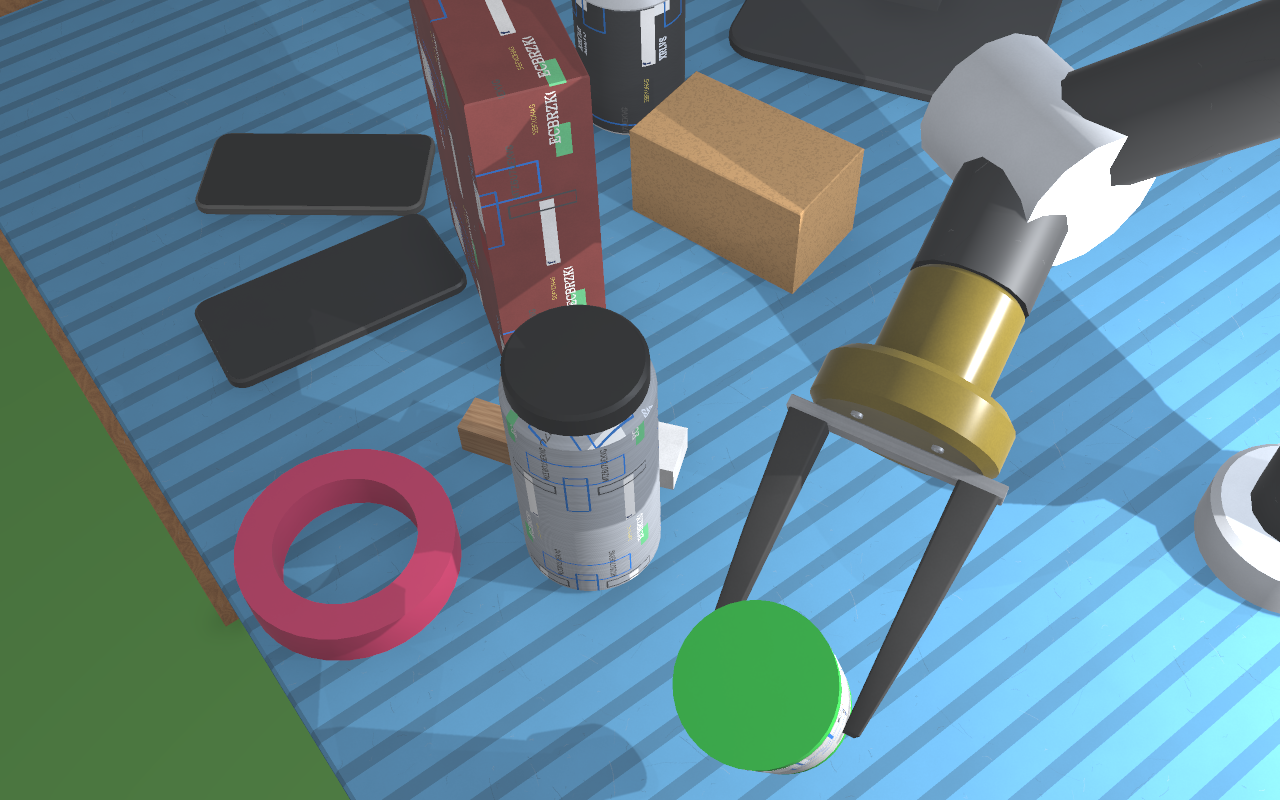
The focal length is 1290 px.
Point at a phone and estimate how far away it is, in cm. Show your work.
Location: (317, 174)
Opposite edges: (204, 173), (430, 175)
Apparent span = √((430 - 204)² + (175 - 173)²) = 226 px
Real span ≈ 15.3 cm
Depth = focal length × real span / apparent span = 1290 × 15.3 / 226 = 87.3 cm
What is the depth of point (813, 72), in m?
0.921
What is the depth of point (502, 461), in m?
0.728
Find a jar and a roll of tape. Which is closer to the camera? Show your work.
Jar: pixel (583, 444), depth ≈ 56.9 cm
Roll of tape: pixel (370, 614), depth ≈ 64.6 cm
Comparison: 56.9 < 64.6
Closer to the camera: jar
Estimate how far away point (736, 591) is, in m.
0.514
